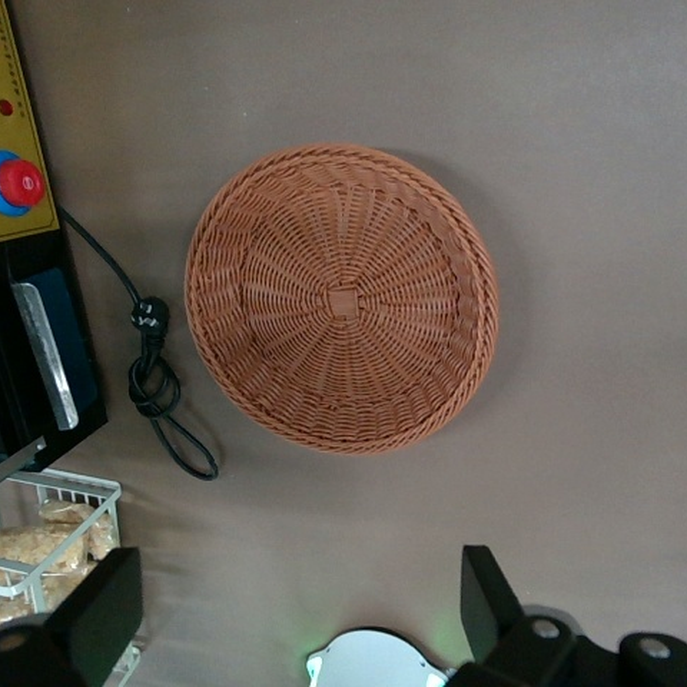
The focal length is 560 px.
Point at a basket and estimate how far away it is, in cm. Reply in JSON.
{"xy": [341, 278], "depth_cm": 53.1}
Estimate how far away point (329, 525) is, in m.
0.663
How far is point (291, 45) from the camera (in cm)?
48.1
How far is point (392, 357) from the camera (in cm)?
54.8
